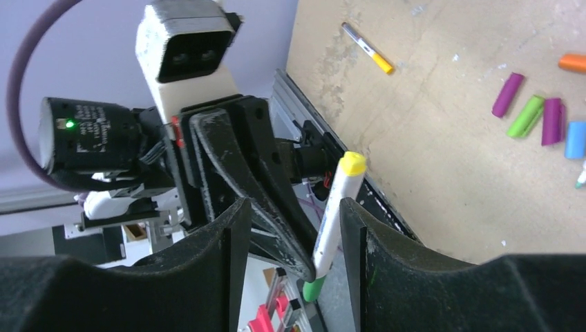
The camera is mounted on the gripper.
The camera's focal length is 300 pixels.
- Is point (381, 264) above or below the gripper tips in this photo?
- Point (381, 264) appears below the gripper tips in the photo.
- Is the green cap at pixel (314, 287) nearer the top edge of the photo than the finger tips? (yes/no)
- No.
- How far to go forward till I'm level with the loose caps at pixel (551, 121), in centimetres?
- The fingertips would draw even with the loose caps at pixel (551, 121) after a forward move of 11.2 centimetres.
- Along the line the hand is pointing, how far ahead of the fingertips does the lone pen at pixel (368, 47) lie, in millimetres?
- To be level with the lone pen at pixel (368, 47), the gripper must still advance 344 millimetres.
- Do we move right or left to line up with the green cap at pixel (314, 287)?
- To center on the green cap at pixel (314, 287), the arm must translate right.
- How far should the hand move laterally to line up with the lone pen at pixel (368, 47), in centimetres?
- The side offset from the fingertips to the lone pen at pixel (368, 47) works out to 10.8 centimetres right.
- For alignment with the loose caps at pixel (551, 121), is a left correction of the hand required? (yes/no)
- No.
